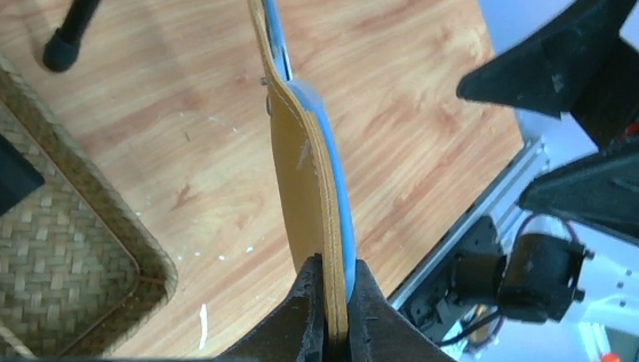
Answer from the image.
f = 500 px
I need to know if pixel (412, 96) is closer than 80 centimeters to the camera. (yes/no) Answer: Yes
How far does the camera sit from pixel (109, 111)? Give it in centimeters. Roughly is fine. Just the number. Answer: 35
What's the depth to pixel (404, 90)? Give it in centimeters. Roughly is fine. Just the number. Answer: 56
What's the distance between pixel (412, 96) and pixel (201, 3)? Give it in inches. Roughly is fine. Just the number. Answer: 10
